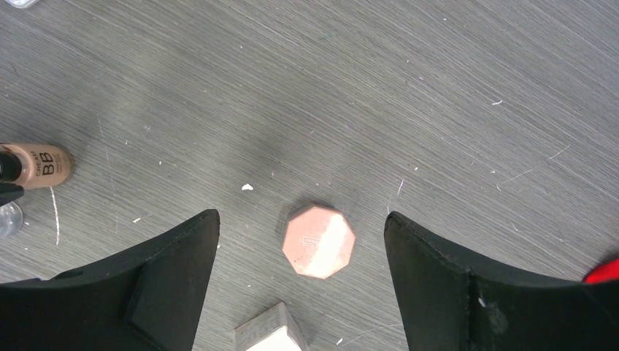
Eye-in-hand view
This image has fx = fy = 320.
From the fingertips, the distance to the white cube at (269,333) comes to 16.7 centimeters.
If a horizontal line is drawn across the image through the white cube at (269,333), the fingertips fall above it.
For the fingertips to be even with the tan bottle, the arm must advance 8.0 centimeters.
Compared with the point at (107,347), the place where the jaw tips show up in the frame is higher.
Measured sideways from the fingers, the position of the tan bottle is 20.3 centimeters left.
